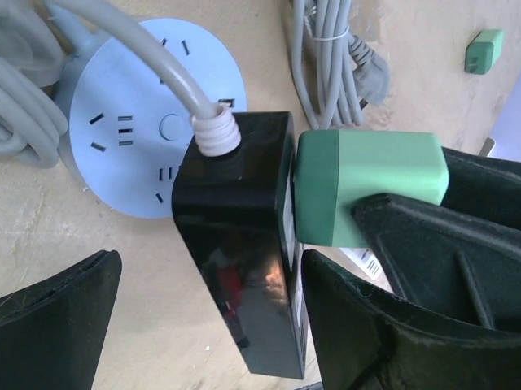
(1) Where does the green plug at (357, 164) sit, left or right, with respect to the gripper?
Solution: Right
